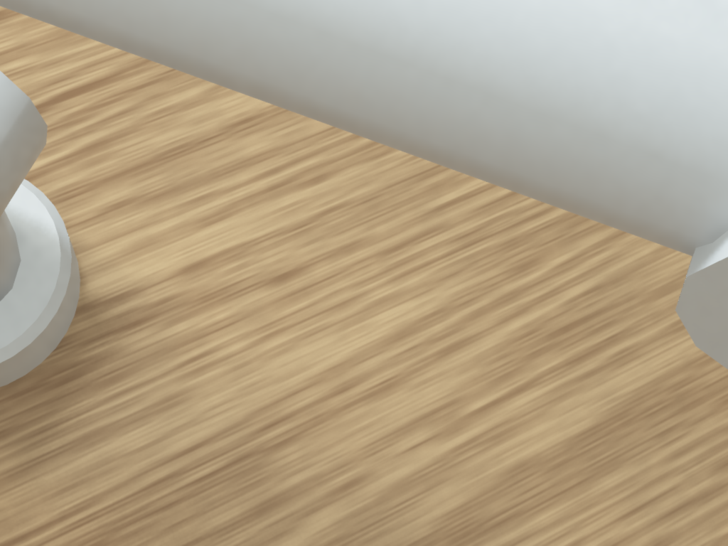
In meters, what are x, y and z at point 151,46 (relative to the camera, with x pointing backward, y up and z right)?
(-0.218, 0.047, -0.044)

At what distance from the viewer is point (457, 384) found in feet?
1.618

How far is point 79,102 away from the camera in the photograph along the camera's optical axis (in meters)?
0.528

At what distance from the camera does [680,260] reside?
53.0 cm

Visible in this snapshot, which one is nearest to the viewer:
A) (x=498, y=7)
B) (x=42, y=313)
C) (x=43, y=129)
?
(x=498, y=7)

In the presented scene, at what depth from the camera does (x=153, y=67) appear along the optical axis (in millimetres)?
540

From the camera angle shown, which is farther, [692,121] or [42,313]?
[42,313]

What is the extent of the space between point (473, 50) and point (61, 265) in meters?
0.297

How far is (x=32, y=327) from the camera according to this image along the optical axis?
1.465ft

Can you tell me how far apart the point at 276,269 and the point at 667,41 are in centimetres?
31.6

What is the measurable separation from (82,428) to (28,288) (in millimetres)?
66

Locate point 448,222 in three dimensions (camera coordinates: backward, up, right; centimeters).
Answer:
(-52.5, 2.5, 4.2)

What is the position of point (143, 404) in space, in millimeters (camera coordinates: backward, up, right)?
(-474, -59, -99)

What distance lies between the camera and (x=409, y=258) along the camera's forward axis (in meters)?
0.515

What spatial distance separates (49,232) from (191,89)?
117 millimetres

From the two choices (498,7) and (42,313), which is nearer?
(498,7)

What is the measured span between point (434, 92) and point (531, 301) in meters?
0.314

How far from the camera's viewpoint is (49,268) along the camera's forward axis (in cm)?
45.7

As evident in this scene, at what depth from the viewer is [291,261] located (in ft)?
1.666

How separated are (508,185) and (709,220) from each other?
4.3 centimetres

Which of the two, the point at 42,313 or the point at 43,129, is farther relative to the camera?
the point at 42,313

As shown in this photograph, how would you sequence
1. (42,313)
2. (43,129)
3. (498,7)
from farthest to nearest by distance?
(42,313), (43,129), (498,7)

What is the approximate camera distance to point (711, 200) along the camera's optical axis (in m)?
0.219
